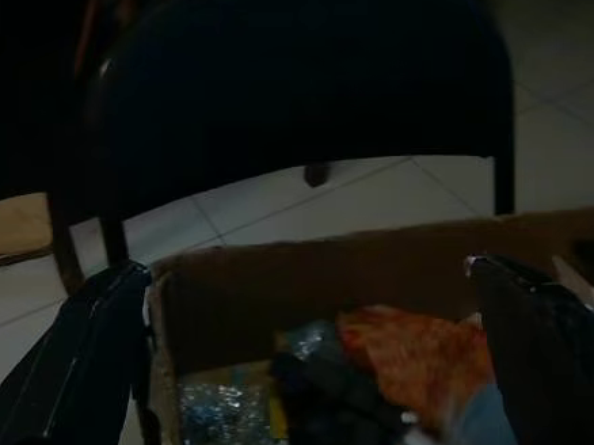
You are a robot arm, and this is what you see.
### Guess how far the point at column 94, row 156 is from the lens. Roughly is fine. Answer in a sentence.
The scene depth at the point at column 94, row 156 is 44 centimetres.

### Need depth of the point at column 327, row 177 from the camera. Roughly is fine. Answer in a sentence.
As far as I can tell, the point at column 327, row 177 is 125 centimetres from the camera.

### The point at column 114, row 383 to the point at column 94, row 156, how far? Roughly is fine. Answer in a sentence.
The Euclidean distance from the point at column 114, row 383 to the point at column 94, row 156 measures 39 centimetres.

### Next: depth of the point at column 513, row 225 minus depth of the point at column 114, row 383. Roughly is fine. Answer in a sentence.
The point at column 513, row 225 sits deeper in the scene than the point at column 114, row 383, by 42 centimetres.

